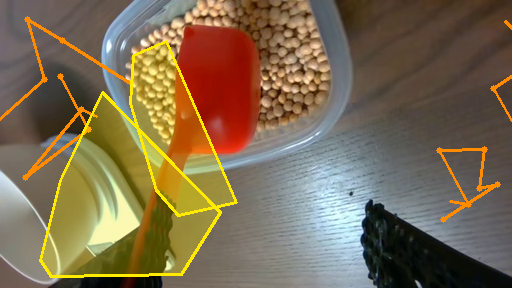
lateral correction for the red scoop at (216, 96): Left
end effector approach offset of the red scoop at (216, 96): 5.4 centimetres
